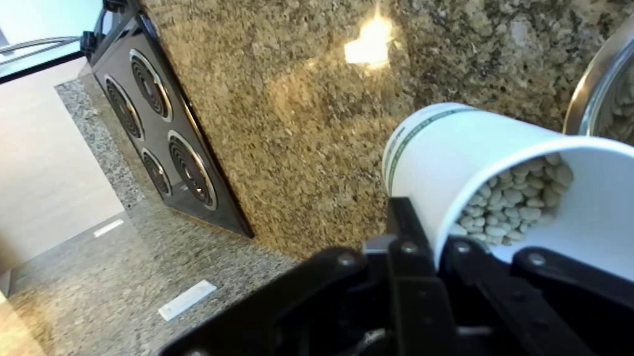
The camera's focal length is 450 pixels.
> The spot at (x=356, y=211) or the spot at (x=60, y=167): which one is nearer the camera?
The spot at (x=356, y=211)
> Distance of the spot at (x=250, y=150) from the lens (cm)? A rough figure will do. Don't use digits.
Eighty-two centimetres
> How far are the spot at (x=531, y=43) and the spot at (x=124, y=238) from each other (cm)? A rough figure will do. Don't use digits.
One hundred thirty-six centimetres
> Tell which is farther away: the spot at (x=34, y=234) or the spot at (x=531, y=43).
The spot at (x=34, y=234)
